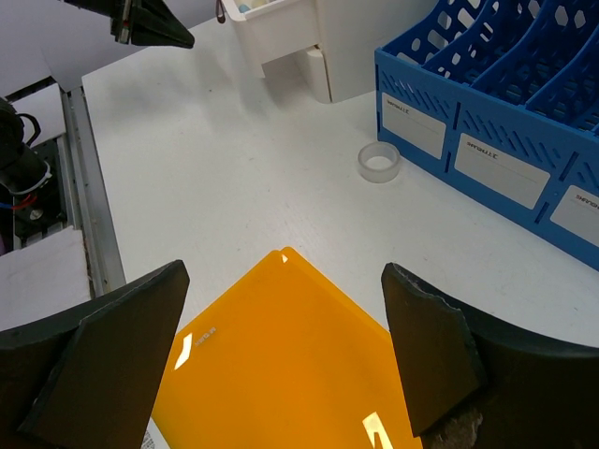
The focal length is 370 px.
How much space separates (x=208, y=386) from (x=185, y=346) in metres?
0.049

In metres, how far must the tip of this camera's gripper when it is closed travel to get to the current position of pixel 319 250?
0.253

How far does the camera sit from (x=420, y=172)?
1.426 ft

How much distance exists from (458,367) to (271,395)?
27.3 centimetres

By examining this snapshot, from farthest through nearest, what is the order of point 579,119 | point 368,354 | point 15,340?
point 579,119 → point 368,354 → point 15,340

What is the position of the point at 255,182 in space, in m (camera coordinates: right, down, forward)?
(-0.058, -0.061, 0.477)

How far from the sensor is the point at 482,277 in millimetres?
349

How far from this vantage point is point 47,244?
485mm

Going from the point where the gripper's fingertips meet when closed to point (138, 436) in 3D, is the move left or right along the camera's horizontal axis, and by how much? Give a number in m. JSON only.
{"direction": "left", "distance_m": 0.041}

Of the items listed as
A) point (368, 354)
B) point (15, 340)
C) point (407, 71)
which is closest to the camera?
point (15, 340)

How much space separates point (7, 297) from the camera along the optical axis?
447mm

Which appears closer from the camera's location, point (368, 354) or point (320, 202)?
point (368, 354)

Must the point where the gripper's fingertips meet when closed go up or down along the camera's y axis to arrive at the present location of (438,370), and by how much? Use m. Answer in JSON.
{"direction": "down", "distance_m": 0.020}

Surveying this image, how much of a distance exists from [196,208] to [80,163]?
0.264 metres

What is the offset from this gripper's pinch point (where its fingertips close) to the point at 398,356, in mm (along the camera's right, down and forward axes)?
(41, 28, -20)

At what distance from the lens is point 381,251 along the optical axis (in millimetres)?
385

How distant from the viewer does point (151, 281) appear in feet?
0.383

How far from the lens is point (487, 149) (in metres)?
0.340

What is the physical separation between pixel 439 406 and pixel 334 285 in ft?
0.921

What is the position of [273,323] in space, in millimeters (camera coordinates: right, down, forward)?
(-26, 92, 361)

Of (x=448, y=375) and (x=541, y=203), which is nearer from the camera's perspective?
(x=448, y=375)

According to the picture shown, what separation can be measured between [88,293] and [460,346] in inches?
17.58

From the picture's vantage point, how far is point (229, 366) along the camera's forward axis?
344 mm

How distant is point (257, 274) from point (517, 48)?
33.4cm

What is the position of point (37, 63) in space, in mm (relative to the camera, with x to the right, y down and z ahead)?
(-521, -332, 720)

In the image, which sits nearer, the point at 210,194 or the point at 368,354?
the point at 368,354

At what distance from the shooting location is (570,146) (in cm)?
27.6
